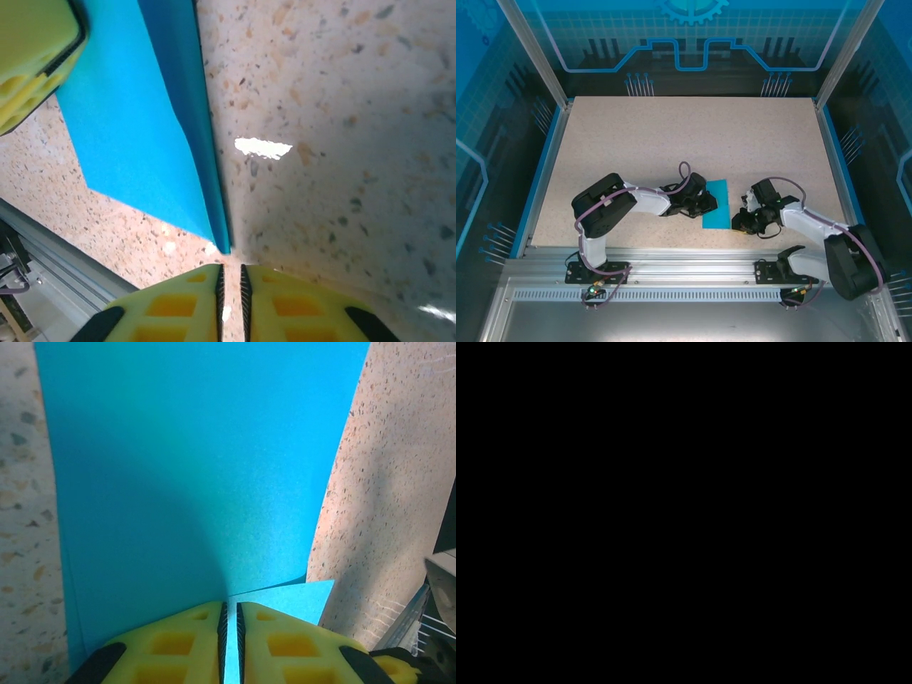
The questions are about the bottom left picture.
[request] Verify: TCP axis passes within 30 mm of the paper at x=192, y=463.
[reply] no
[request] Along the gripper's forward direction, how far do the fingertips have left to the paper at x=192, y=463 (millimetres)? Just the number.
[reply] 5
